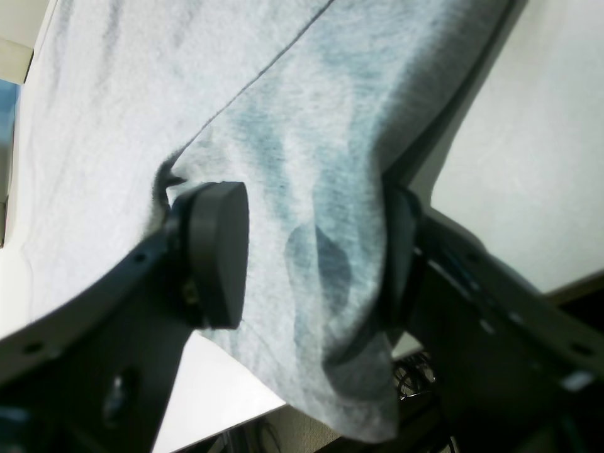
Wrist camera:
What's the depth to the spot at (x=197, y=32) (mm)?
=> Approximately 231 millimeters.
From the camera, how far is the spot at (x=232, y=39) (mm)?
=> Approximately 204 millimeters.
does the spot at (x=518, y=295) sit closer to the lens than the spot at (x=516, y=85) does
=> Yes.
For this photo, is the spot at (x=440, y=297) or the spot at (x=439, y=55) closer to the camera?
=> The spot at (x=440, y=297).
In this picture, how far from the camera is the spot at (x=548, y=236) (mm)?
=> Approximately 95 millimeters.
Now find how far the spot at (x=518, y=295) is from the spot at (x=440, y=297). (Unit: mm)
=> Approximately 17 millimeters.
